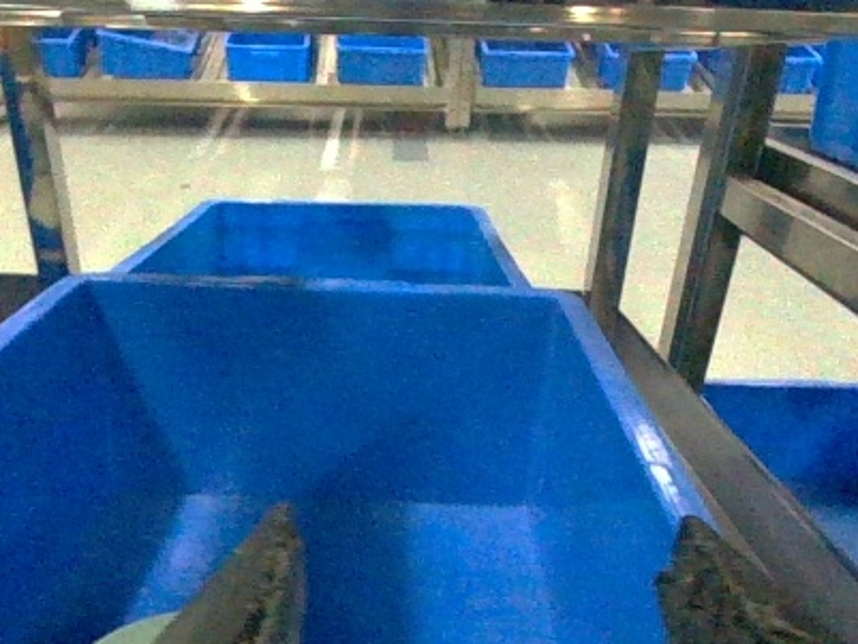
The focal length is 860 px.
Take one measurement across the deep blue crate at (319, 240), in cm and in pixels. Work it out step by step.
True size ≈ 32.9 cm
Opposite edges: (162, 236), (504, 246)
Apparent size = √((504 − 162)² + (246 − 236)²) = 342 px
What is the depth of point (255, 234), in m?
1.027
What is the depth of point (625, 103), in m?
0.941
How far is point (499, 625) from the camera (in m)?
0.527
